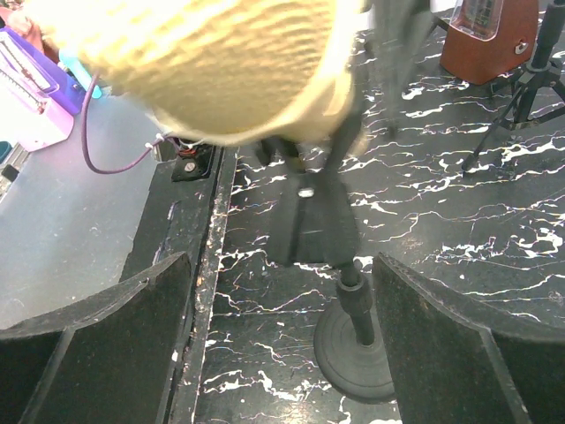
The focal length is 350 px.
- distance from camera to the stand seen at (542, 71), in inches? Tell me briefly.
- 14.5 inches from the camera.
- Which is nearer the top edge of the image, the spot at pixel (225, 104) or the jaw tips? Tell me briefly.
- The spot at pixel (225, 104) is nearer the top of the image than the jaw tips.
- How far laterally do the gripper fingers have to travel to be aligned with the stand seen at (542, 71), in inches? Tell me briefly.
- From here, 11.1 inches right.
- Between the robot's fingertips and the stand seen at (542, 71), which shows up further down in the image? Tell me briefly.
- The robot's fingertips are further down in the image.
